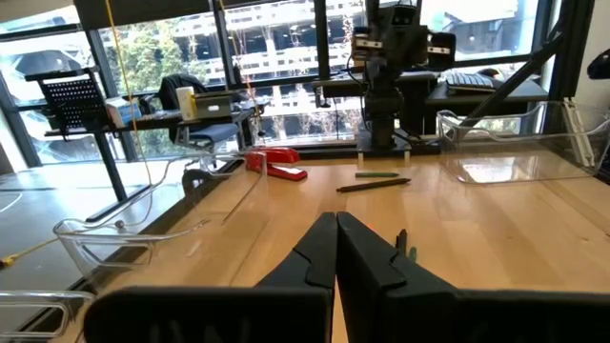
| distance from camera to the point at column 91, row 103 | 2.074 metres |
| distance from camera to the point at column 539, row 252 | 0.365 metres |
| distance from camera to the point at column 335, row 141 | 0.875 metres |
| distance from camera to the point at column 457, row 255 | 0.377 metres |
| distance from camera to the point at column 28, row 196 | 3.515 metres |
| distance from camera to the point at column 557, row 201 | 0.469 metres |
| depth of the point at column 583, row 188 | 0.499 metres |
| Distance (the point at column 335, row 141, the point at column 91, row 103) | 1.998 metres |
